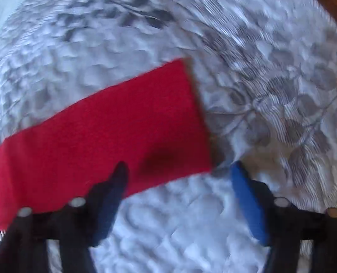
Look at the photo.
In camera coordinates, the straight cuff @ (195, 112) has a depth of 12.1 cm.
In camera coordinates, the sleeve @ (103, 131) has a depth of 13.3 cm.
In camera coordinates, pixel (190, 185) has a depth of 11.6 cm.
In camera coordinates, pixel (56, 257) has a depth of 13.1 cm.
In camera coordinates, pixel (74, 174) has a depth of 13.5 cm.
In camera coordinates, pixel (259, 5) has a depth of 12.3 cm.
